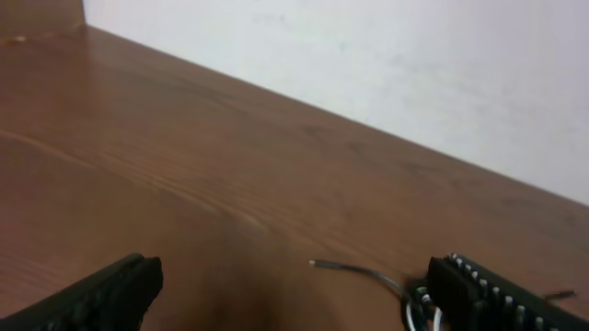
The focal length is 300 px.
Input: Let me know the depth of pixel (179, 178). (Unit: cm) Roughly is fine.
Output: The distance from the camera to pixel (179, 178) is 38 cm.
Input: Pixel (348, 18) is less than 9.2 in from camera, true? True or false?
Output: False
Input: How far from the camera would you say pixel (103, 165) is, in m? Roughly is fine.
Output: The distance between the lens and pixel (103, 165) is 0.36 m.
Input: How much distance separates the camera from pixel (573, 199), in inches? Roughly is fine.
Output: The distance from the camera to pixel (573, 199) is 25 in.
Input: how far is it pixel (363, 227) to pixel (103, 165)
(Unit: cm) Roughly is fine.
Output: distance from pixel (363, 227) to pixel (103, 165) is roughly 34 cm
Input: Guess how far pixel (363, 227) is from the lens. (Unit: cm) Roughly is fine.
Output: Pixel (363, 227) is at a depth of 40 cm.
